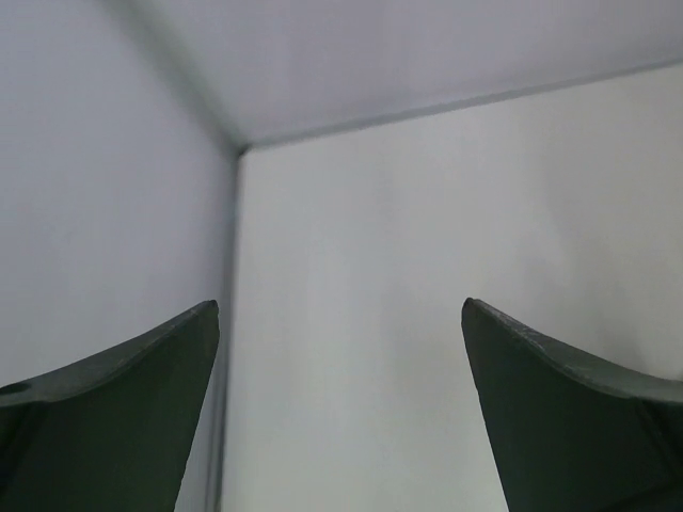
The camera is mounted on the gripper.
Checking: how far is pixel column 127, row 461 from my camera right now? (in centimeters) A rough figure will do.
9 centimeters
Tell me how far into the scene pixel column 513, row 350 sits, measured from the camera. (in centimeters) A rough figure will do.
10 centimeters
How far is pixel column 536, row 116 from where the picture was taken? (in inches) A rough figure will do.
22 inches
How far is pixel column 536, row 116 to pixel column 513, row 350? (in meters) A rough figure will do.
0.55 meters
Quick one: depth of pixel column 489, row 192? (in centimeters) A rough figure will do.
54 centimeters
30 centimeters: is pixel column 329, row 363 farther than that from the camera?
yes
